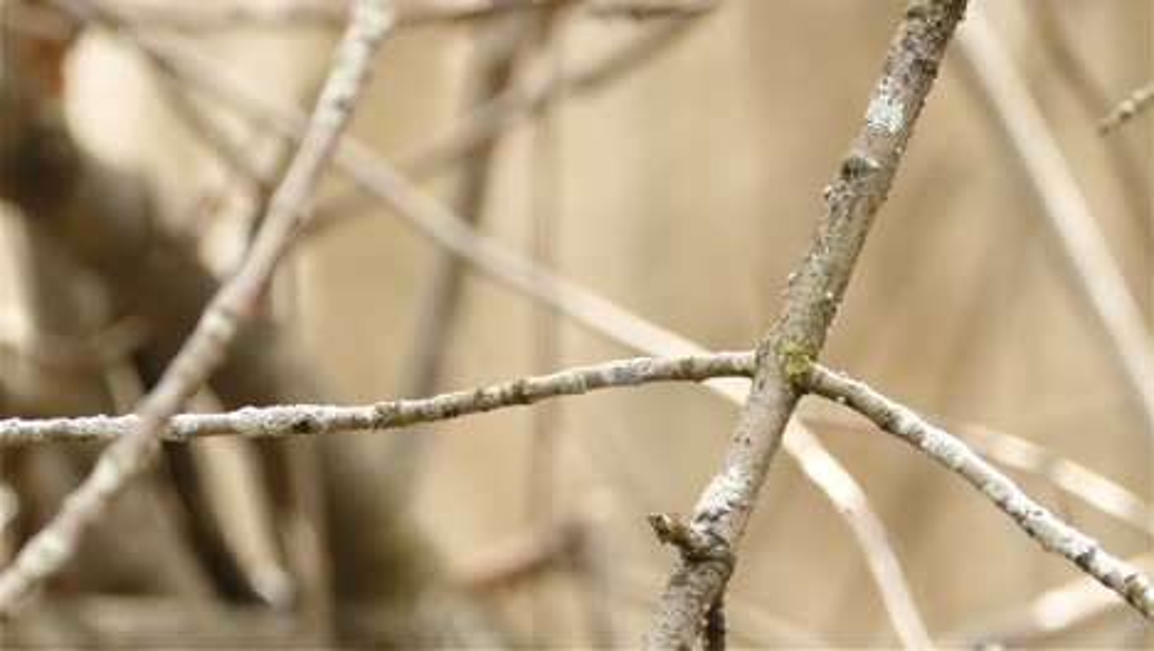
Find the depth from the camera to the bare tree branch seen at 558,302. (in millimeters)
792 millimeters
